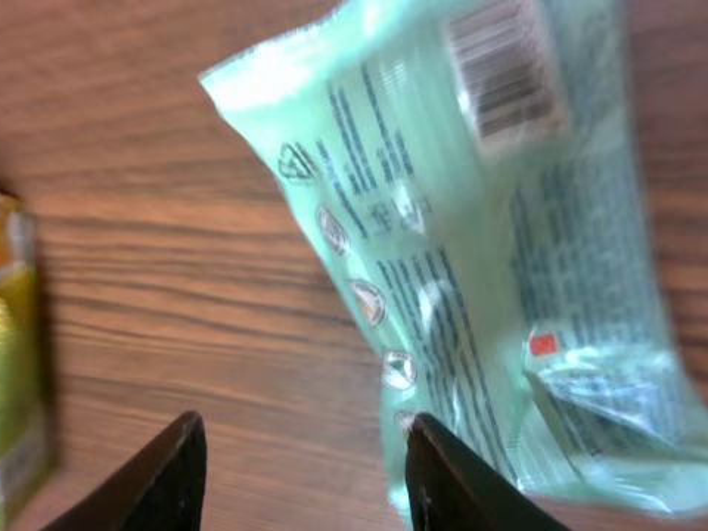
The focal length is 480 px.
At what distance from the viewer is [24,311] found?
0.511 ft

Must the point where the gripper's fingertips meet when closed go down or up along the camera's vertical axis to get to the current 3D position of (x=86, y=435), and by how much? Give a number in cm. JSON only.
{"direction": "down", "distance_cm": 3.7}

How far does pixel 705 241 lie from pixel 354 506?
5.11 inches

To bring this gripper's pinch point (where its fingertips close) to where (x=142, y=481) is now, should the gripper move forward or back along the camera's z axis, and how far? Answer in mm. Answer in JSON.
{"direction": "back", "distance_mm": 32}

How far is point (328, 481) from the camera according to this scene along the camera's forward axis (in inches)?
6.54

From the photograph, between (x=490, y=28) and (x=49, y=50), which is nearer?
(x=490, y=28)

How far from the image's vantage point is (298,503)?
0.569 ft

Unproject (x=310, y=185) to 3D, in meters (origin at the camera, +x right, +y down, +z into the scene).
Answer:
(-0.012, -0.021, 0.126)

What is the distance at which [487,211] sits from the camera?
0.118 m

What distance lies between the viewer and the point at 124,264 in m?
0.153

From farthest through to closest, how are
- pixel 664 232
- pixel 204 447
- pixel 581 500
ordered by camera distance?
1. pixel 581 500
2. pixel 664 232
3. pixel 204 447

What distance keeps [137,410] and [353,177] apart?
0.127 m

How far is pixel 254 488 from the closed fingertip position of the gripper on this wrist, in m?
0.100

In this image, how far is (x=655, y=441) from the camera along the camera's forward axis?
0.127 meters

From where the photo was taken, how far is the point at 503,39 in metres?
0.106

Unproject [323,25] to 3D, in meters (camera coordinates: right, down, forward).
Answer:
(-0.007, -0.057, 0.113)

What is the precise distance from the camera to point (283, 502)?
17.5 centimetres

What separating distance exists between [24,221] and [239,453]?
0.113 metres

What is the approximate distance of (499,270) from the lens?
123 millimetres

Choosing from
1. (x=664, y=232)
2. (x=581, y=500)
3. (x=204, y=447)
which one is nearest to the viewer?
(x=204, y=447)

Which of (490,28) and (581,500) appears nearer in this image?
(490,28)

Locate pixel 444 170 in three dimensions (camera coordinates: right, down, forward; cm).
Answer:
(2.1, -2.3, 11.6)

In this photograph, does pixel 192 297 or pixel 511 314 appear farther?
pixel 192 297

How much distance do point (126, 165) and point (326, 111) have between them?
67 mm

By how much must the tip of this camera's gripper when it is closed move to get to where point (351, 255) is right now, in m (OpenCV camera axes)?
(0.009, -0.037, 0.036)

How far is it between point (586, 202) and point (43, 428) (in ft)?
0.679

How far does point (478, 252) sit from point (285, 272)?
5.4cm
